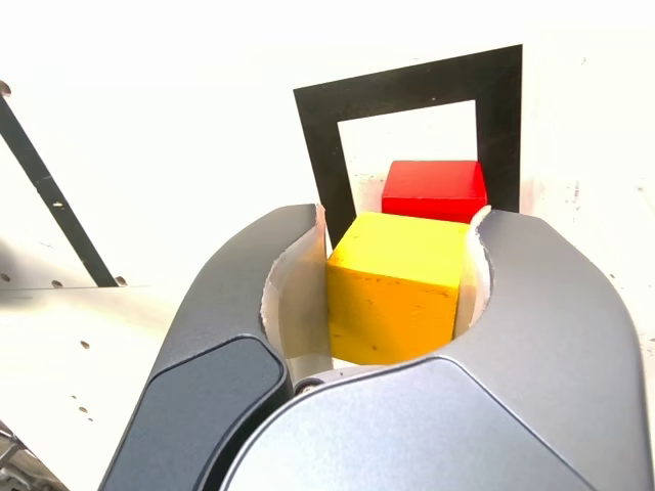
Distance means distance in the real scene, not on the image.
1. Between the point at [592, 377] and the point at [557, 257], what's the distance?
around 1.2 inches
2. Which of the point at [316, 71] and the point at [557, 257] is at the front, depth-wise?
the point at [557, 257]
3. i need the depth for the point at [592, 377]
around 2.3 inches
